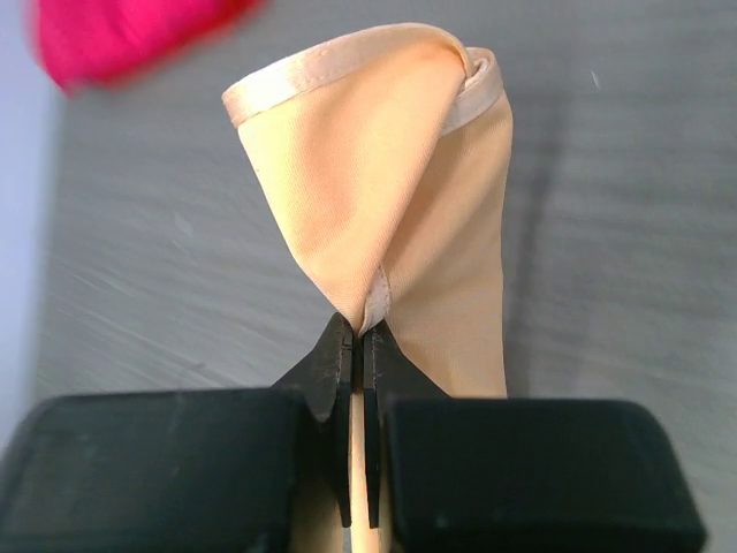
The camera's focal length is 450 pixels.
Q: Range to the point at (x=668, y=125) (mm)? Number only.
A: 183
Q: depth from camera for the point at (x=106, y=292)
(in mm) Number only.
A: 403
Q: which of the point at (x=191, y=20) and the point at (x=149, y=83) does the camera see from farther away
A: point at (x=149, y=83)
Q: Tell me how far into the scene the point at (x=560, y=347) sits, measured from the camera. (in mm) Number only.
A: 204
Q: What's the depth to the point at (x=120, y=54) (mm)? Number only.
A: 360
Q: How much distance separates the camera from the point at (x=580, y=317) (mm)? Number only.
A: 199
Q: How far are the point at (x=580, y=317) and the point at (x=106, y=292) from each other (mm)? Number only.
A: 389
